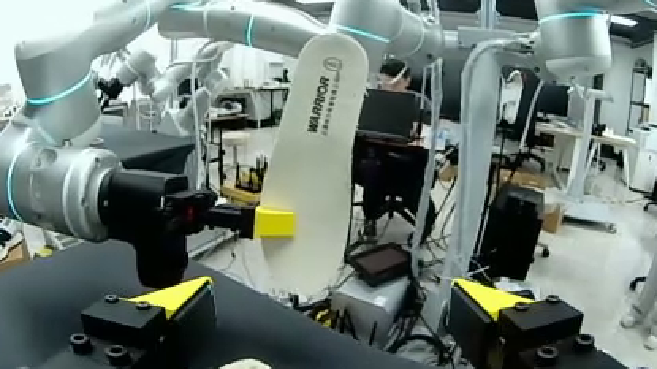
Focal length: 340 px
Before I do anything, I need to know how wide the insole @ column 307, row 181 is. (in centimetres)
7.4 centimeters.

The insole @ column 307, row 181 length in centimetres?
24.6 centimeters.

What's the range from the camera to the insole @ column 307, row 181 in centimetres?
30.5 centimeters.

